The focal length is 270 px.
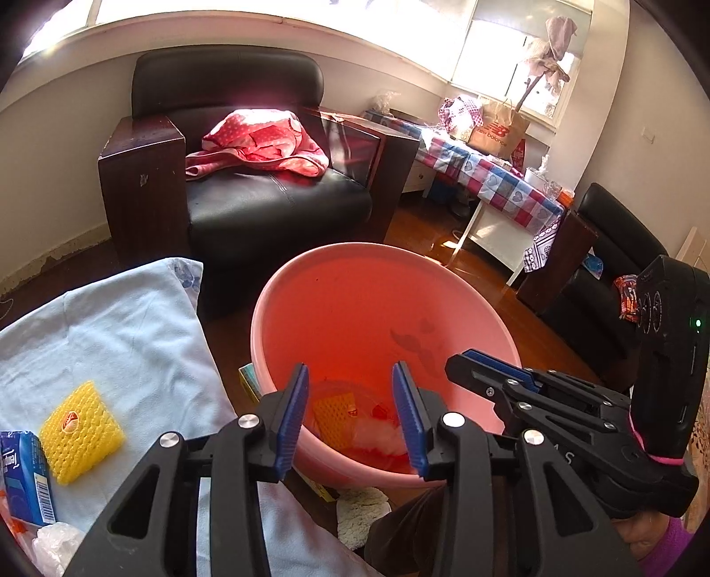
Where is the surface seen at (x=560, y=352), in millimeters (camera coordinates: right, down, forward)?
(1002, 245, 1032)

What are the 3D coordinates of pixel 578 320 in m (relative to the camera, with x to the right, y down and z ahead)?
(1.084, 0.090, 0.986)

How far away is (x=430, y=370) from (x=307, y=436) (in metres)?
0.219

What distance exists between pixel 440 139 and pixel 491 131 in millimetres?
393

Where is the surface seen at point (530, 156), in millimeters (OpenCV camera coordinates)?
(1245, -1022, 1422)

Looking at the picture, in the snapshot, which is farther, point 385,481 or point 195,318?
point 195,318

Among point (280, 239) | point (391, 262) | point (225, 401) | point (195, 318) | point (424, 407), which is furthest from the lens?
point (280, 239)

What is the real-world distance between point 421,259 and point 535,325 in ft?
3.863

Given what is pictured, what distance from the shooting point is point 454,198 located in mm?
1827

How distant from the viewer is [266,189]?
25.33 inches

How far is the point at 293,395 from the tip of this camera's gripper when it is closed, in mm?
42

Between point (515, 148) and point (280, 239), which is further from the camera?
point (515, 148)

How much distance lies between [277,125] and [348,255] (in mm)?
697

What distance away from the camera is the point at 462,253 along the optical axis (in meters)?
1.403

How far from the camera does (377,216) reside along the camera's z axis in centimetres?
90.6

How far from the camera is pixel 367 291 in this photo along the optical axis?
29.6cm

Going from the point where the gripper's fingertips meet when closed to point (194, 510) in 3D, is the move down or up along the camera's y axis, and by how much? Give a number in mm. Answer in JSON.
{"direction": "down", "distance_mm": 27}

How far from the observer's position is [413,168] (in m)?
1.513

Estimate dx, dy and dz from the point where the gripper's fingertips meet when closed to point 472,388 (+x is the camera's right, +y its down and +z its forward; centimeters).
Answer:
(6.9, 1.6, 1.2)

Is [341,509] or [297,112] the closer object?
[341,509]

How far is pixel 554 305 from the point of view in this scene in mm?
1061

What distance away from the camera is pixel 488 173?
110.3cm

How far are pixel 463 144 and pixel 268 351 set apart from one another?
1.591 metres

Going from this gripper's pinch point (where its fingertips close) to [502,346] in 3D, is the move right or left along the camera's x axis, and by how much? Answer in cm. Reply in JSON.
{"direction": "right", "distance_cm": 14.0}

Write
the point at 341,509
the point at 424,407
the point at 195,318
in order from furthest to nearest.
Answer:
the point at 341,509 > the point at 195,318 > the point at 424,407

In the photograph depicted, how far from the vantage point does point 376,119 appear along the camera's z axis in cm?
139.6

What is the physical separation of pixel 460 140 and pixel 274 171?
1.205m
